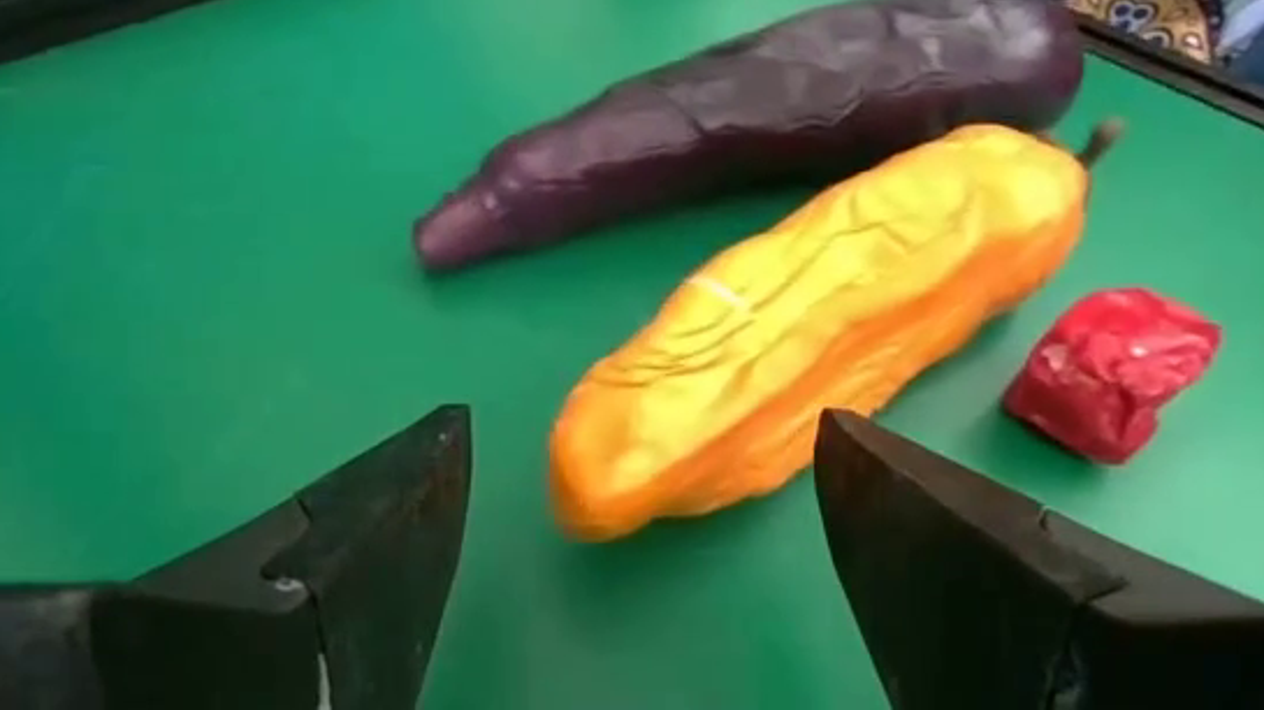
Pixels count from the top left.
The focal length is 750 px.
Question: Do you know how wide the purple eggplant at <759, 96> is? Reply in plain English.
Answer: Around 3.2 cm, I'd say.

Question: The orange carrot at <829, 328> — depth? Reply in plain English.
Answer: I'd say 12.3 cm.

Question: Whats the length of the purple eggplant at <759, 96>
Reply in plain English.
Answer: around 14.5 cm

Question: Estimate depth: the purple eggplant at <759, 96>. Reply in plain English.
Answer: That's 15.9 cm.

